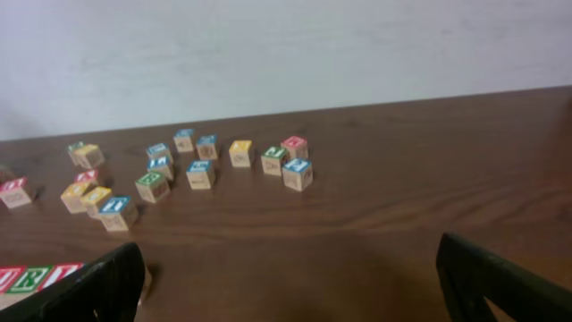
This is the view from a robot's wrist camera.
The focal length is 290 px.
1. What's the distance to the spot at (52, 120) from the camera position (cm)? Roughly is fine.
64
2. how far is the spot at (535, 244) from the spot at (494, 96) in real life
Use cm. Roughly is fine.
41
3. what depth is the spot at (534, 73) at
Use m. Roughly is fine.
0.58
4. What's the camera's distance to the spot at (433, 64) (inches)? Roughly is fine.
22
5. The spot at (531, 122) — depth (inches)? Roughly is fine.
19
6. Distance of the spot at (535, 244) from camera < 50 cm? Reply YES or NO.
YES.
